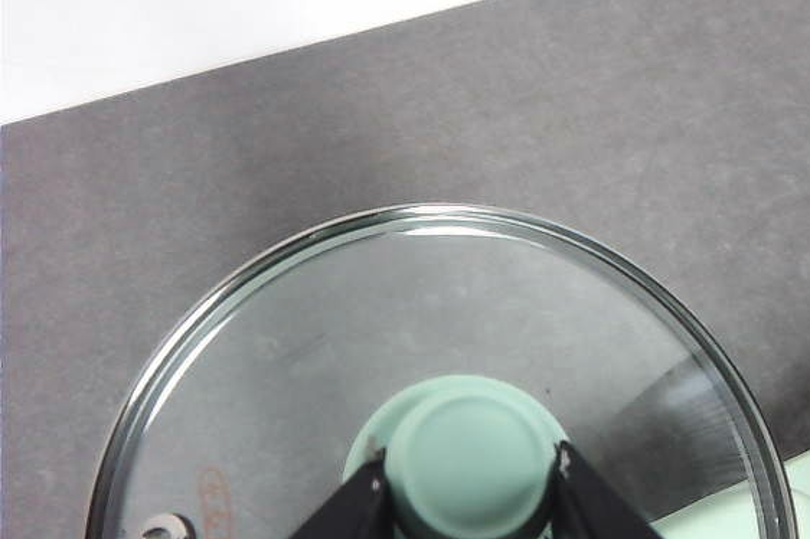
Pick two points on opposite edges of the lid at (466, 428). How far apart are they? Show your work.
Real size ≈ 14.9 cm
Opposite edges: (116, 428), (764, 428)
Size in the image = 764 - 116 = 648 px
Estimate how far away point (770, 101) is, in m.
0.474
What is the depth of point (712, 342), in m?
0.167
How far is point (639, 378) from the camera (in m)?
0.168
